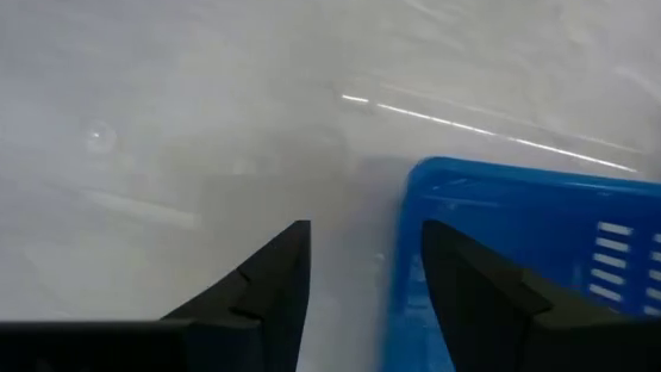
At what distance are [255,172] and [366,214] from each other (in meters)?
0.052

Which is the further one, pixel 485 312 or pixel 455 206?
pixel 455 206

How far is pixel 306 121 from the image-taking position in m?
0.169

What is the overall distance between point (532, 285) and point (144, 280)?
0.162 m

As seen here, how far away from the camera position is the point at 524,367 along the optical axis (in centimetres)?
6.0

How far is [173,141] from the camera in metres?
0.169

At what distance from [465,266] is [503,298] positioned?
1.4cm

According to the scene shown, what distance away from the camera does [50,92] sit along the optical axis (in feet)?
0.547

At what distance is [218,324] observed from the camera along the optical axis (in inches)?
1.67

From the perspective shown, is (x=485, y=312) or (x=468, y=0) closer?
(x=485, y=312)

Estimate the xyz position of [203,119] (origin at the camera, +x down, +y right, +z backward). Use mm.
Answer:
(-29, -55, -169)

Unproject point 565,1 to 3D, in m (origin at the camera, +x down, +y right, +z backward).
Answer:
(-0.081, 0.104, -0.165)

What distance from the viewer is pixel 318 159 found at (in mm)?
171

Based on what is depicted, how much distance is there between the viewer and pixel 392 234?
0.175 meters

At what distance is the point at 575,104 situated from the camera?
0.557 feet

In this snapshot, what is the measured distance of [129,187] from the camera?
0.171 metres

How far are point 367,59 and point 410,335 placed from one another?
0.124m

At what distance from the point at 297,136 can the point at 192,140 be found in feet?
0.149

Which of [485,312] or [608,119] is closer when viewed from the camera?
[485,312]

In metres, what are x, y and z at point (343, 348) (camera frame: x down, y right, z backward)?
(0.075, 0.006, -0.180)
